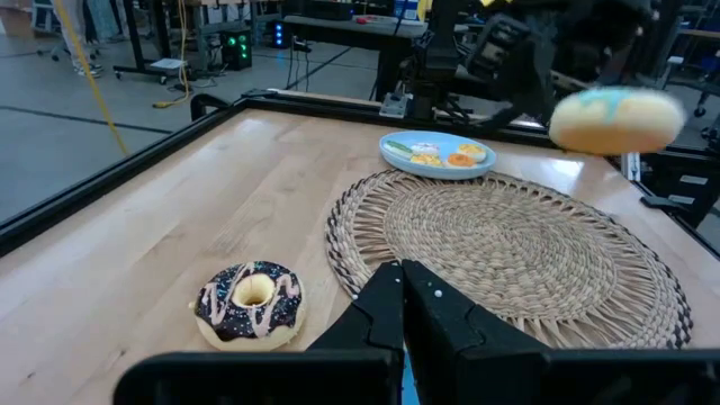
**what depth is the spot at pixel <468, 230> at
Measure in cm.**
41.3 cm

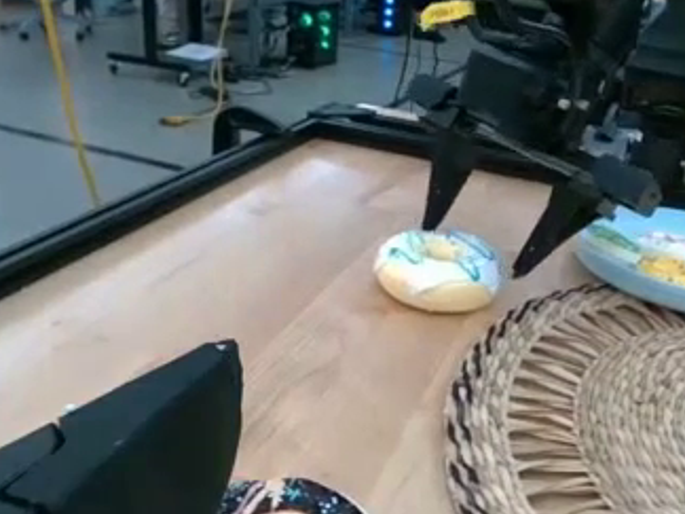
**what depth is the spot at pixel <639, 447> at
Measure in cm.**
31.4 cm

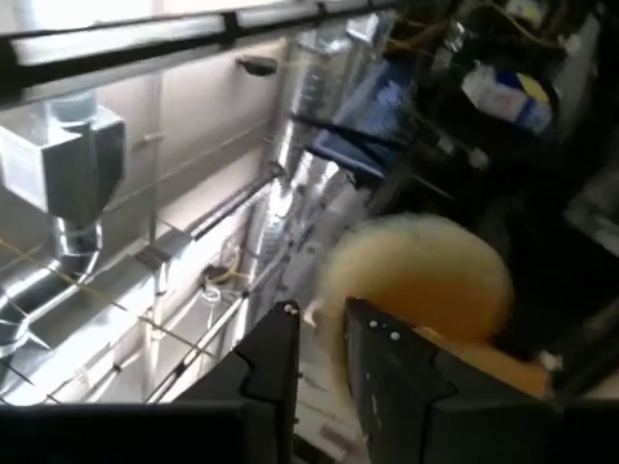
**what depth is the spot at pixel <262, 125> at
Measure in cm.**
496.5 cm

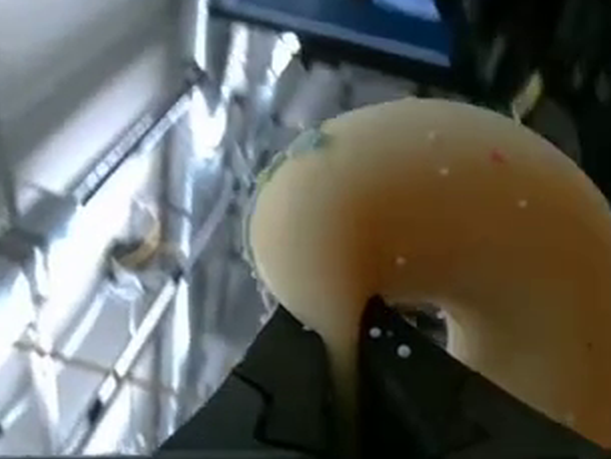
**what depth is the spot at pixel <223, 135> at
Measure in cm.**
535.6 cm

